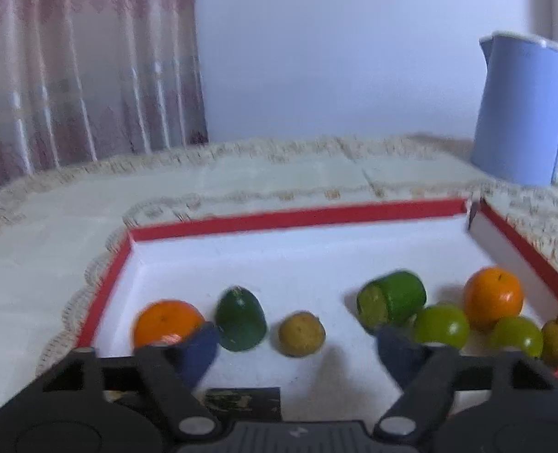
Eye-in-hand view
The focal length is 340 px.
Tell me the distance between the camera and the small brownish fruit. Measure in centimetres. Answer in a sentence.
In this image, the depth of the small brownish fruit is roughly 17.9 centimetres.
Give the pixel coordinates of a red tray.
<290, 217>
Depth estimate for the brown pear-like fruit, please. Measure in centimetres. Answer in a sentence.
The depth of the brown pear-like fruit is 14.8 centimetres.
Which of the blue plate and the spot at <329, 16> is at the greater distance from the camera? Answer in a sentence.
This image doesn't seem to have a blue plate in it.
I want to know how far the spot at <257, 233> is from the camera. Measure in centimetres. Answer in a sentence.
In camera coordinates, the spot at <257, 233> has a depth of 27.7 centimetres.
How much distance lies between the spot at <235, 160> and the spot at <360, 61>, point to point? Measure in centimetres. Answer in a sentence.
The actual distance between the spot at <235, 160> and the spot at <360, 61> is close to 73.0 centimetres.
